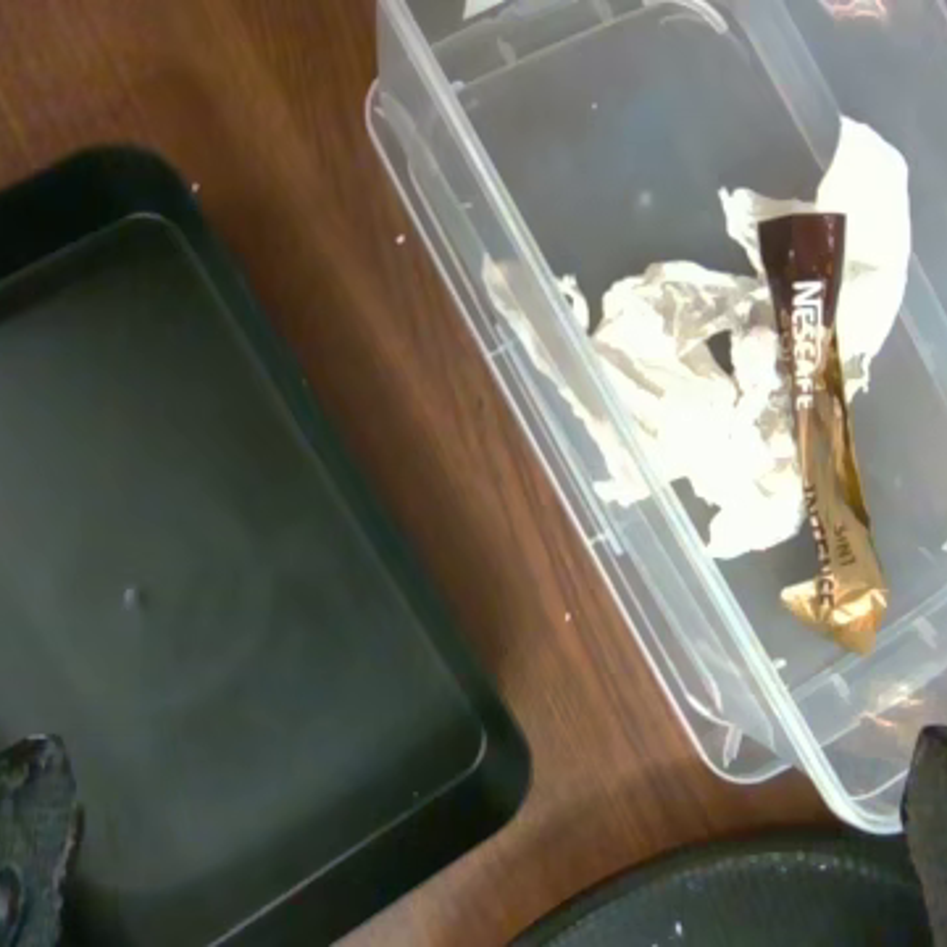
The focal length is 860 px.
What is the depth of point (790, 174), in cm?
37.0
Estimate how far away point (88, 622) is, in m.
0.31
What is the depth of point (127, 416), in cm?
31.8
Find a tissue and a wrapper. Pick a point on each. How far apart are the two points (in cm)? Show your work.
Tissue: pixel (669, 345), depth ≈ 33.8 cm
Wrapper: pixel (814, 448), depth ≈ 33.1 cm
Difference across the image ≈ 6.8 cm
Depth difference = 33.8 - 33.1 = 0.7 cm
Straight-line distance = √(difference across the image² + depth difference²) = √(6.8² + 0.7²) = 6.8 cm
